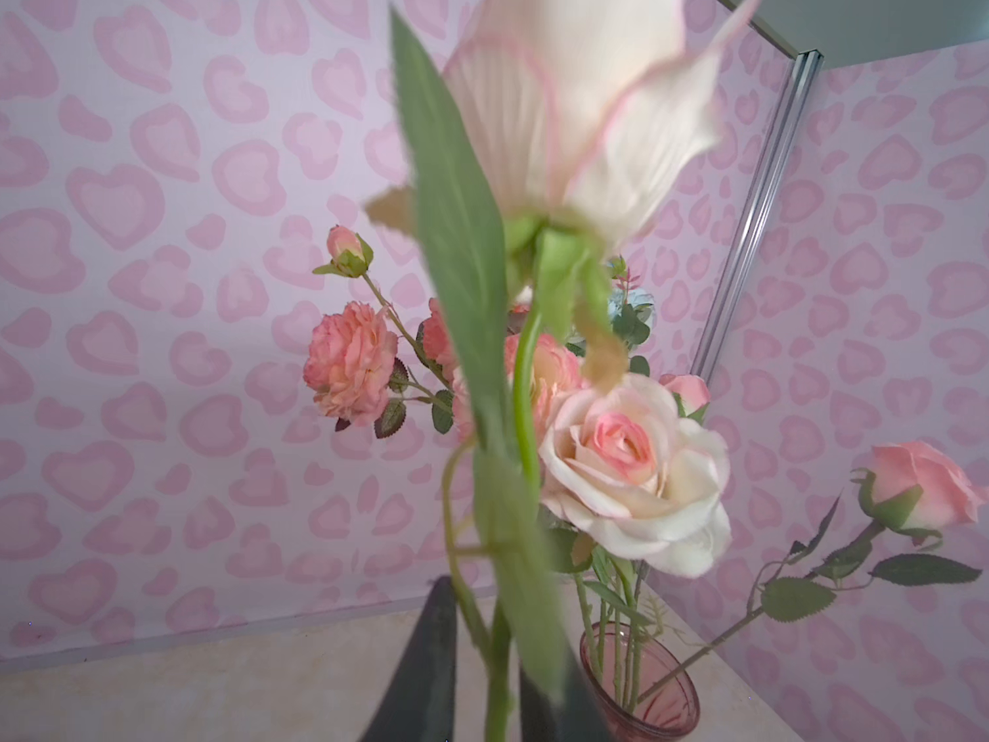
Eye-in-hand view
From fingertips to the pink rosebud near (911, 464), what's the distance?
34.8cm.
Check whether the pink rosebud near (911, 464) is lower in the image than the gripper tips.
No.
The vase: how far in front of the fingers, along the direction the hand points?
12.9cm.
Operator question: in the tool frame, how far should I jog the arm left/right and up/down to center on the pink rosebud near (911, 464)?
Right: 28.4cm; down: 11.1cm.
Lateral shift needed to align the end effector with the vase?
Right: 14.4cm.
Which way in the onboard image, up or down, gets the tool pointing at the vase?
Down.
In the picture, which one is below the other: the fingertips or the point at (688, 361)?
The fingertips.
